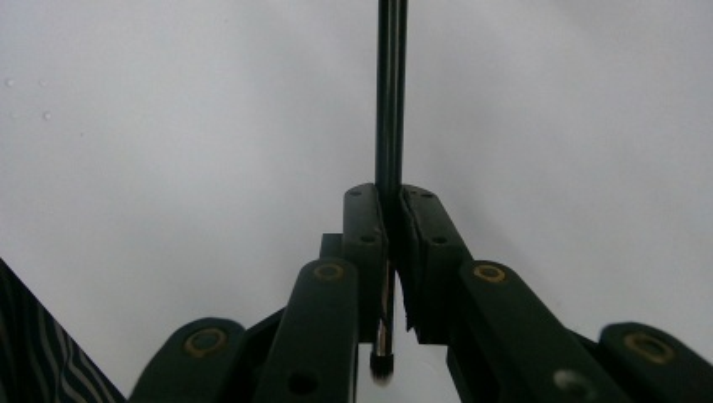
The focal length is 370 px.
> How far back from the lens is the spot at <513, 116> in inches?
6.4 inches
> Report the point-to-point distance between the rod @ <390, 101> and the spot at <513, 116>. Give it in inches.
4.1 inches
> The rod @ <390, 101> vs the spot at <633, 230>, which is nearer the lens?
the rod @ <390, 101>
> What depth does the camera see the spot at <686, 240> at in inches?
6.4 inches
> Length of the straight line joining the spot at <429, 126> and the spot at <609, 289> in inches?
4.3 inches
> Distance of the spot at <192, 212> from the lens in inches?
6.4 inches
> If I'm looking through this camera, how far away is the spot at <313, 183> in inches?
6.4 inches
